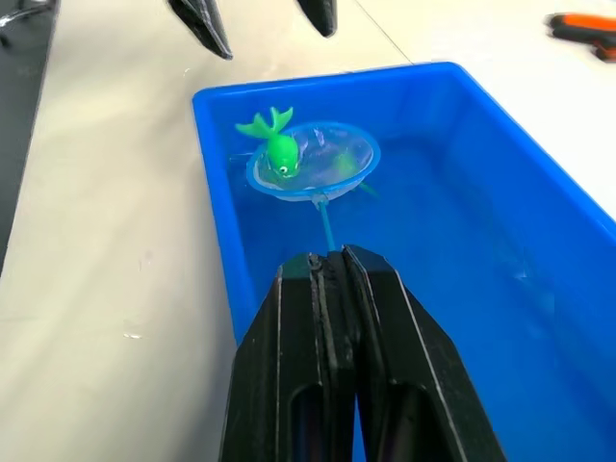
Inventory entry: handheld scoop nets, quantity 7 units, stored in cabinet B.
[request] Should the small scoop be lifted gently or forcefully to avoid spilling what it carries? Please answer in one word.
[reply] Gently
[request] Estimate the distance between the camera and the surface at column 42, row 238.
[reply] 25.9 cm.
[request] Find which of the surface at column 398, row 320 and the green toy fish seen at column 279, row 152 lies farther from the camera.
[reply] That's the green toy fish seen at column 279, row 152.
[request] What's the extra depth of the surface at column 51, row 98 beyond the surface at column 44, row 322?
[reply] Around 14.0 cm deeper.
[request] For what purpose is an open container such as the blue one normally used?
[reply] It is normally used to hold or store items.
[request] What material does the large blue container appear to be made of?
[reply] It appears to be made of plastic.
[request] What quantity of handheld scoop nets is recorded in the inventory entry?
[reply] 7 units
